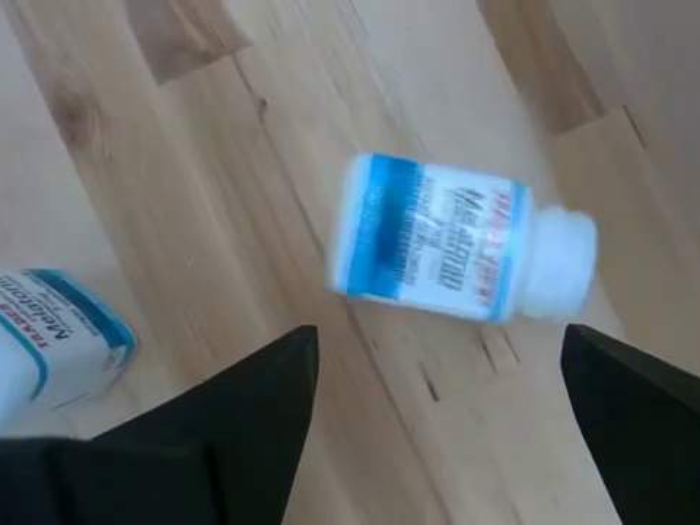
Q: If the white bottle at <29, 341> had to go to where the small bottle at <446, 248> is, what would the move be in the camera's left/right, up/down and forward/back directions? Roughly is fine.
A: Right by 0.12 m / up by 0.03 m / forward by 0.02 m
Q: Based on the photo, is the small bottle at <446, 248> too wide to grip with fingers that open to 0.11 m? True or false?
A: False
